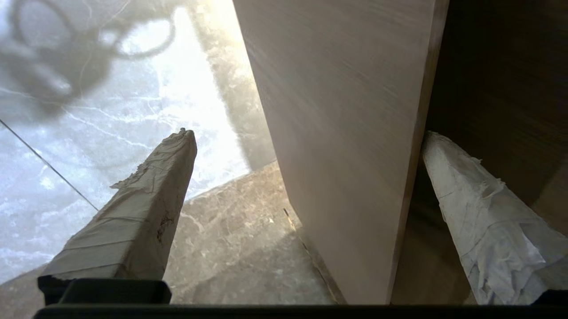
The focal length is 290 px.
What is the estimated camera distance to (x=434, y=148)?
10.8cm
